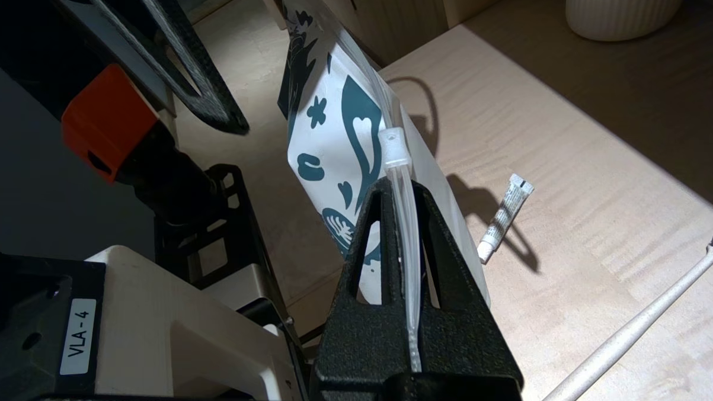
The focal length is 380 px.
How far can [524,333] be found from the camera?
234 millimetres

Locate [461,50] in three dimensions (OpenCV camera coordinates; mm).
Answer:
(114, -162, 411)

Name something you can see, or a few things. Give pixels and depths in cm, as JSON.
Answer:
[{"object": "small tube", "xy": [505, 216], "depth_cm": 27.7}]

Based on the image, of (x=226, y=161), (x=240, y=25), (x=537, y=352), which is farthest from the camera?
(x=240, y=25)

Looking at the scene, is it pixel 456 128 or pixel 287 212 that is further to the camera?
pixel 287 212

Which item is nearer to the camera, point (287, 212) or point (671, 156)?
point (671, 156)

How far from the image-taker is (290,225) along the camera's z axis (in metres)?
1.400

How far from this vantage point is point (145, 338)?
21.8 cm

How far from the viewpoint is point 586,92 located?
32.0 centimetres

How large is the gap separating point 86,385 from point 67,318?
0.033m

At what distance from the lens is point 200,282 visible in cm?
49.3

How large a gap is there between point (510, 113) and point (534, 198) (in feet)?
0.310

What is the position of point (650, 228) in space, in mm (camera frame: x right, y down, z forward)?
(188, 18, 239)

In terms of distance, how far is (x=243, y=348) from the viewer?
1.083 ft

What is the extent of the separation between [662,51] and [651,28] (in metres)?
0.023

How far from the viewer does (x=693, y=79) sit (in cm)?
28.7

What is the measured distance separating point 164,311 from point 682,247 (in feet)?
1.062

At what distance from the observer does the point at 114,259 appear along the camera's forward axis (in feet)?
0.731
